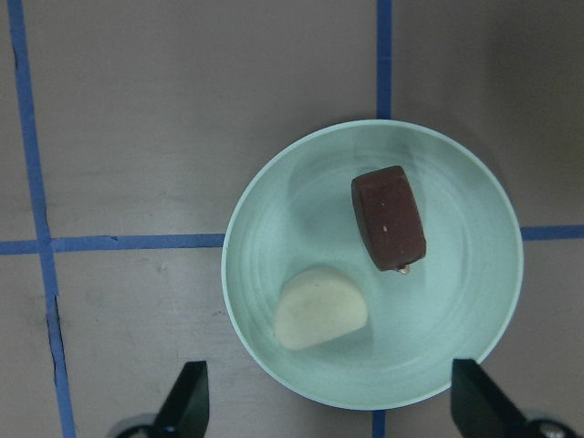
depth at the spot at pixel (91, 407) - 32.3 centimeters
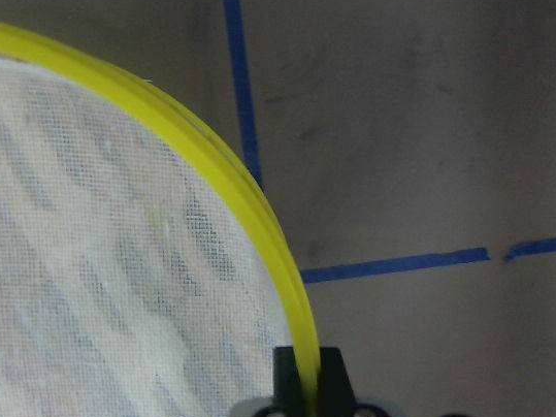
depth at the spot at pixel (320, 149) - 31.1 centimeters
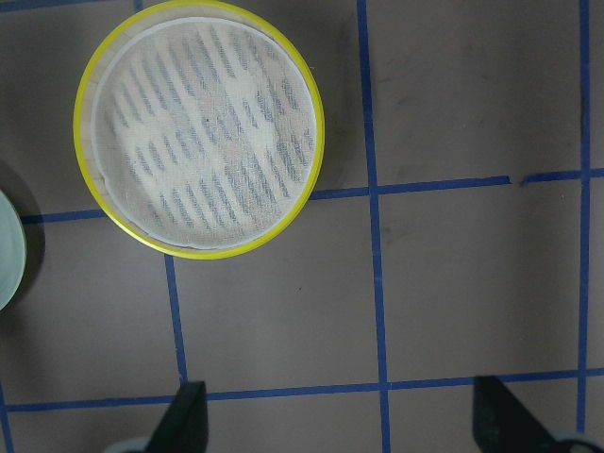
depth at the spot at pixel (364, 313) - 52.0 centimeters
